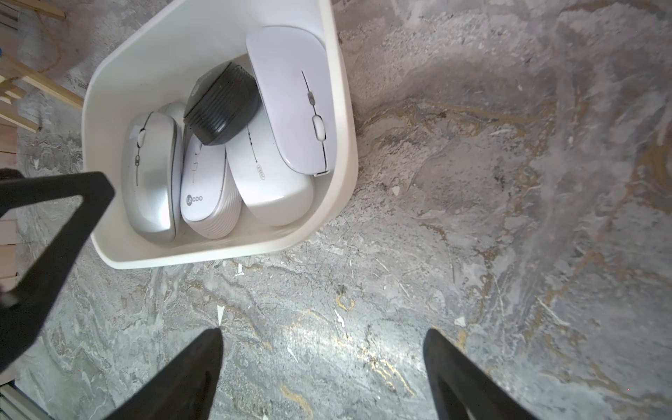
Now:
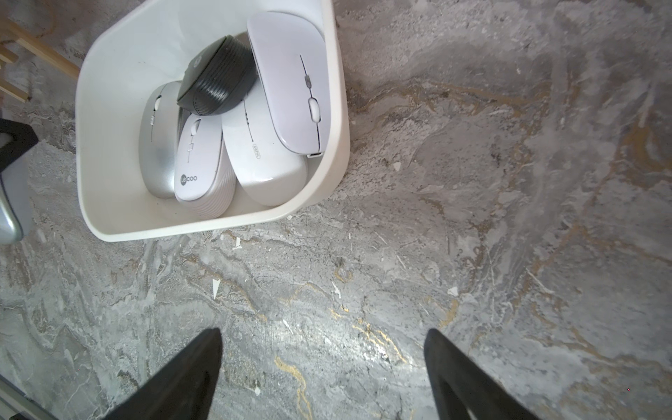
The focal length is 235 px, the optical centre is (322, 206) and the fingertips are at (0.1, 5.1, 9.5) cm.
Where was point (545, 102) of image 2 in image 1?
[551, 120]
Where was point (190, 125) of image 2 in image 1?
[194, 143]
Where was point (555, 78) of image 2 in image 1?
[561, 94]
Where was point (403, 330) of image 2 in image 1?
[410, 361]
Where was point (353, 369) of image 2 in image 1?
[360, 400]
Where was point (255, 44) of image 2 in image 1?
[255, 64]
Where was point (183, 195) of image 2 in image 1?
[190, 216]
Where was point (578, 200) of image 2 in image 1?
[592, 225]
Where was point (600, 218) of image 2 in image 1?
[618, 244]
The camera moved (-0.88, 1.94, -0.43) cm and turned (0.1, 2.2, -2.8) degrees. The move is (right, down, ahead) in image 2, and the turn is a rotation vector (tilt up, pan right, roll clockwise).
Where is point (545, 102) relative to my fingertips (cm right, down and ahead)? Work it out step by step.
In image 1: (551, 120)
Lens distortion: small
Corrected for the turn = (551, 120) rotated by (-0.1, -2.2, 2.8) degrees = (538, 134)
Disparity in y = 134 − 102 = 32 px
Pixels from centre = 134 − 206 = -72 px
Depth = (focal length × move down − pixels from centre × move ahead) ÷ disparity = (235 × 1.94 − (-72) × (-0.43)) ÷ 32 = (455.9 − 30.96) ÷ 32 = 424.94 ÷ 32 = 13.3 cm
Right of the camera ≈ 12.7 cm
Down from the camera ≈ -5.5 cm
Offset = (right, down, depth) − fingertips = (12.7, -5.5, 13.3) − (0.1, 5.1, 9.5) = (12.6, -10.6, 3.8) cm
Would closing now pinch that exact spot? no
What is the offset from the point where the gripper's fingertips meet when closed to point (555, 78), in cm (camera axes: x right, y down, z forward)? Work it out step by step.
In image 1: (561, 94)
Lens distortion: small, but non-square pixels can throw off triangulation
Depth by eye ≈ 13.8 cm
Right of the camera ≈ 13.8 cm
Down from the camera ≈ -7.0 cm
Offset = (right, down, depth) − fingertips = (13.8, -7.0, 13.8) − (0.1, 5.1, 9.5) = (13.7, -12.1, 4.3) cm
Would closing now pinch that exact spot? no
